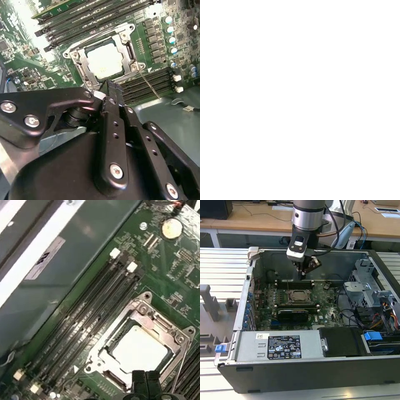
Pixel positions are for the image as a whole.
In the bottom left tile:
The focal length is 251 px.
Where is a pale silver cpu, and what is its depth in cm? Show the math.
Pixel: (138, 349)
Endpoints: (120, 339), (156, 367)
Span in the image = √((156 - 120)² + (367 - 339)²) = 46 px
Physical span ≈ 4.4 cm
Depth = focal length × physical span / span in the image = 251 × 4.4 / 46 = 24.0 cm
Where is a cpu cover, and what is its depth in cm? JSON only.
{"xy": [169, 332], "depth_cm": 24.8}
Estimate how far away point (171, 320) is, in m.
0.250
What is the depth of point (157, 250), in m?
0.250
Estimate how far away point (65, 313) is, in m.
0.251
